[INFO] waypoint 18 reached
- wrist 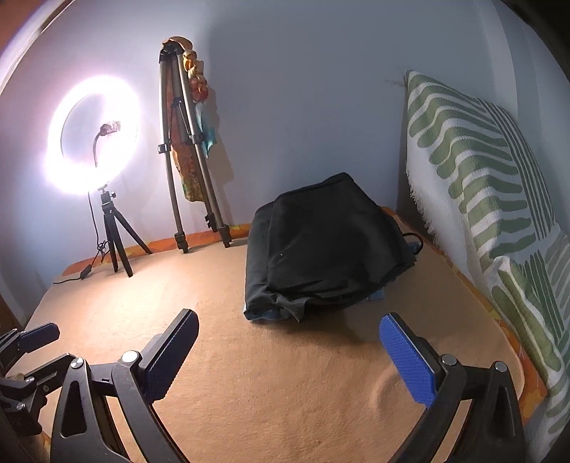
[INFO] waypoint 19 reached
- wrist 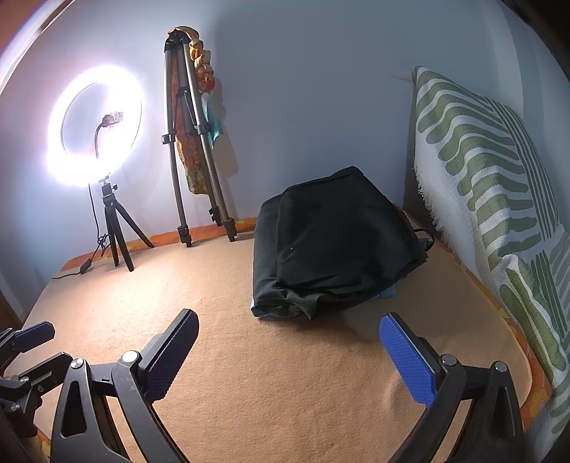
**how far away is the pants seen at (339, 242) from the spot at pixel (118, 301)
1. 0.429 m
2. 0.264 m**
1.

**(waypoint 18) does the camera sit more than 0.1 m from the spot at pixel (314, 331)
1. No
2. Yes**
2.

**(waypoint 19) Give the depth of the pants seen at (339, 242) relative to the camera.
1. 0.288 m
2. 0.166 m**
1.

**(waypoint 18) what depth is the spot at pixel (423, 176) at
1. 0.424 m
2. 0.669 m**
1.

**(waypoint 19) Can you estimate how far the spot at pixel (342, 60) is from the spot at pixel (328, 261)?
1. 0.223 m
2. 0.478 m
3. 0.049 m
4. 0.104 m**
2.

